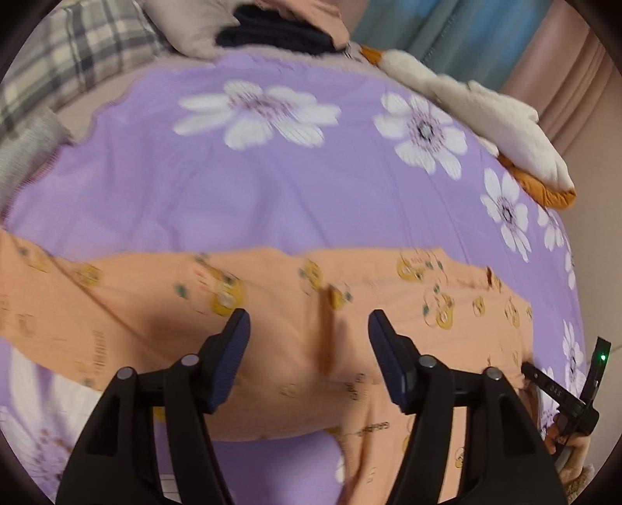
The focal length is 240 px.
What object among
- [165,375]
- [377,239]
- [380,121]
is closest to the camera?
[165,375]

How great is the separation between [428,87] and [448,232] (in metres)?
0.58

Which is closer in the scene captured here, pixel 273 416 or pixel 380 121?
pixel 273 416

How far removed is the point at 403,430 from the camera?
130 millimetres

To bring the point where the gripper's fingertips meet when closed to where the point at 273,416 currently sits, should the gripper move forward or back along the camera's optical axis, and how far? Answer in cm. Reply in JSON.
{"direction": "back", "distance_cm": 2.0}

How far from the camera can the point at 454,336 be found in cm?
19.4

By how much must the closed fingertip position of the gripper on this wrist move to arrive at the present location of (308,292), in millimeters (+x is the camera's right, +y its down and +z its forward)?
(-2, -8, 34)

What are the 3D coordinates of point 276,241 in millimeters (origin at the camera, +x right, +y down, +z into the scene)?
(-29, -9, 188)

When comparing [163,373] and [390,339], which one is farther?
[390,339]

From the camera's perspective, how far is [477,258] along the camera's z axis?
0.932 ft

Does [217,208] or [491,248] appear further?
[491,248]

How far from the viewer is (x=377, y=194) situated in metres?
0.27

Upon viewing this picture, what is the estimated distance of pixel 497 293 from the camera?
0.821ft

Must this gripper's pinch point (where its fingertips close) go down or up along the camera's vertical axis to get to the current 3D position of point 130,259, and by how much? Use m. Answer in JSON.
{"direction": "up", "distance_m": 0.031}

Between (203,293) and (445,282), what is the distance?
23.1 cm

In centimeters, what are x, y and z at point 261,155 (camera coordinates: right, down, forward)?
(-5.5, -10.7, 24.2)

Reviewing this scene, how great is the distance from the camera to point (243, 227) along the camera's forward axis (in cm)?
18.6

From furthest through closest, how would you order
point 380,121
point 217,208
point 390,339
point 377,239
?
1. point 380,121
2. point 377,239
3. point 217,208
4. point 390,339

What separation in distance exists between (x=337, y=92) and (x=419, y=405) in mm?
503

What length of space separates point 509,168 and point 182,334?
0.84 metres

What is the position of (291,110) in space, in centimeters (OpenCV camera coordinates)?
(-3.2, -22.2, 32.2)

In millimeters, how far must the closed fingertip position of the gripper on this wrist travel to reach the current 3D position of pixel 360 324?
55

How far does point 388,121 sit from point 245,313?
0.44 metres

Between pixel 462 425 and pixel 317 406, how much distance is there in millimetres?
149

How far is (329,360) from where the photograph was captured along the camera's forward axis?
146 mm

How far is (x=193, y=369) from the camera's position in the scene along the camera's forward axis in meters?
0.07

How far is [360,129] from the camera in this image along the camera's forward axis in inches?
14.01
